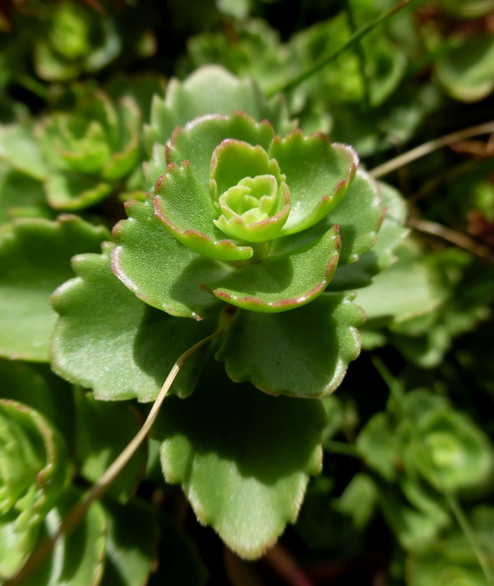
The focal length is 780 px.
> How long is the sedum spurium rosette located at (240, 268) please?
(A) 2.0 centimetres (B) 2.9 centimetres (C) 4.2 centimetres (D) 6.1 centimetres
C
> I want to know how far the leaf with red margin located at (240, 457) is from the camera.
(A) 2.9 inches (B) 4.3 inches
A
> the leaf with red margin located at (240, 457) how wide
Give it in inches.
0.6 inches
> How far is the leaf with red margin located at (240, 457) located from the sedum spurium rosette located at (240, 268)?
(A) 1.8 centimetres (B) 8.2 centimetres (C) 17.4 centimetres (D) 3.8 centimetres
A
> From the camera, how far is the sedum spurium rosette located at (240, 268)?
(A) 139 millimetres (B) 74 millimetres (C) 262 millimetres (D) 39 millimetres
B
